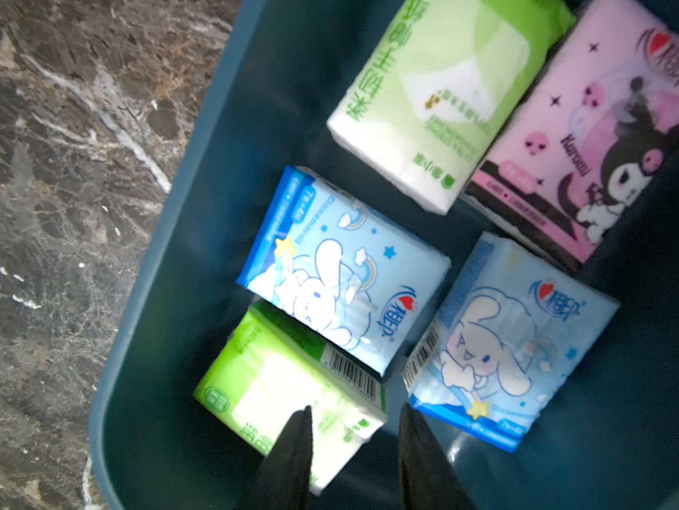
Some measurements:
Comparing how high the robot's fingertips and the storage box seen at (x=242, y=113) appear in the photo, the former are lower.
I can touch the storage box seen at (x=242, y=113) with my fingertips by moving 3.1cm left, 8.2cm up and 2.8cm forward.
